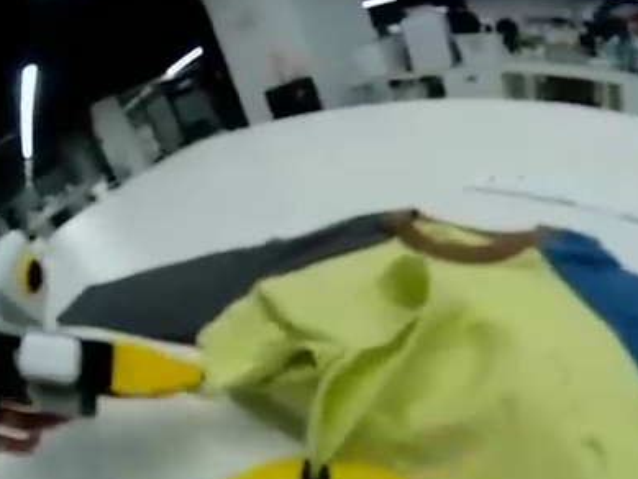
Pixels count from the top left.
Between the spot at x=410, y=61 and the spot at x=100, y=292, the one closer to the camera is the spot at x=100, y=292.
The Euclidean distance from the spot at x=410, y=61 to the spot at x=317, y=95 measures 76.1 cm.
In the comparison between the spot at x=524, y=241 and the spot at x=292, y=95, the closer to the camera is the spot at x=524, y=241.
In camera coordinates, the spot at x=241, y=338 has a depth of 19.4 cm.
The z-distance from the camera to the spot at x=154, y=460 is 15.8 cm.
